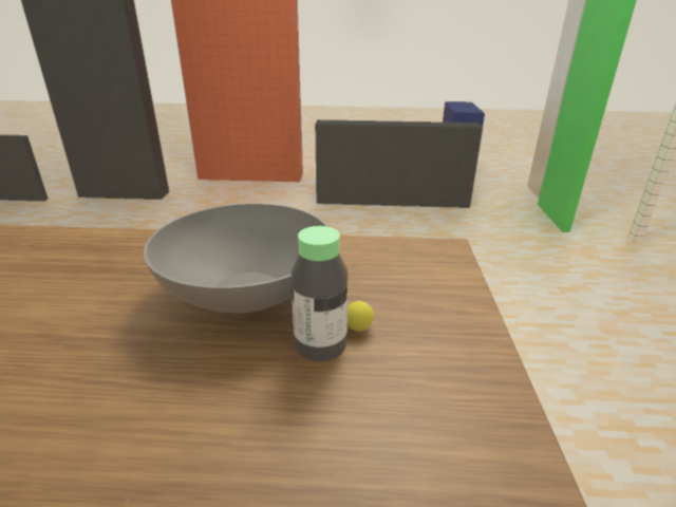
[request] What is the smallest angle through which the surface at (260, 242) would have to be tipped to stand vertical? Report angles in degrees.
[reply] 46
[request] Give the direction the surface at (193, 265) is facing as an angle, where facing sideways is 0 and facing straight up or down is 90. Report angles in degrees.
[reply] 49
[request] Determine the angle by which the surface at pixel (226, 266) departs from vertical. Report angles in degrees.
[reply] 55
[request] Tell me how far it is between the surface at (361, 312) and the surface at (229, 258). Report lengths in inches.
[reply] 6.7
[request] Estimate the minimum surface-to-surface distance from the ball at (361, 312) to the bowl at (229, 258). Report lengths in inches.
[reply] 1.5
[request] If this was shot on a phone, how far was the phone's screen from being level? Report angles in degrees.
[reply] 61
